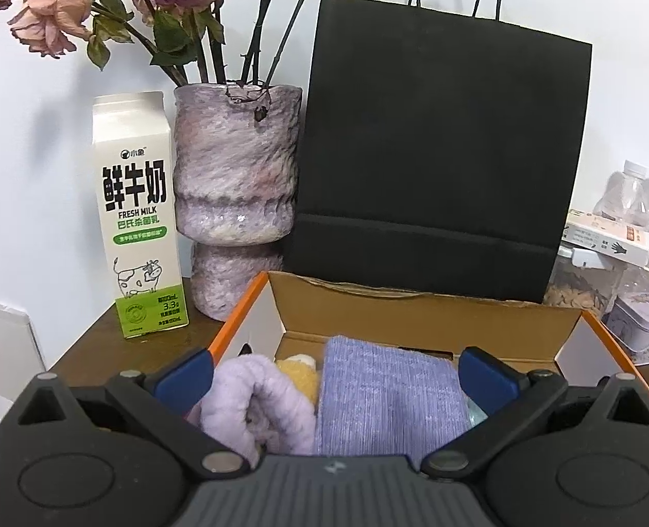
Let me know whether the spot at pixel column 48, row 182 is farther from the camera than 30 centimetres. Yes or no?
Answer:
Yes
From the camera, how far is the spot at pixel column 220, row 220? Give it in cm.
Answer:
Estimated at 33.4 centimetres.
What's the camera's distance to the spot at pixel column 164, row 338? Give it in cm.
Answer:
Depth: 35.9 centimetres.
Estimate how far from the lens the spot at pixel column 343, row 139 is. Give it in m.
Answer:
0.316 metres or so.
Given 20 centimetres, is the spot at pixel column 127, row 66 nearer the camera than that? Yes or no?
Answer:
No
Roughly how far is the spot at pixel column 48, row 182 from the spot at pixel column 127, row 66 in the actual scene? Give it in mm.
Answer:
Close to 228 millimetres.
